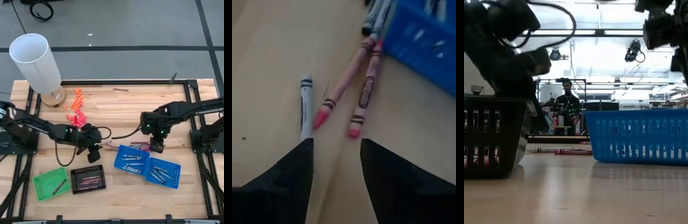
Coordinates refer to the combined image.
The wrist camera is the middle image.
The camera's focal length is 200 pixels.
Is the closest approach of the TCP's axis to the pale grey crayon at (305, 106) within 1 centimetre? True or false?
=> false
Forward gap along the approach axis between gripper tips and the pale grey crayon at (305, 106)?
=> 4.5 centimetres
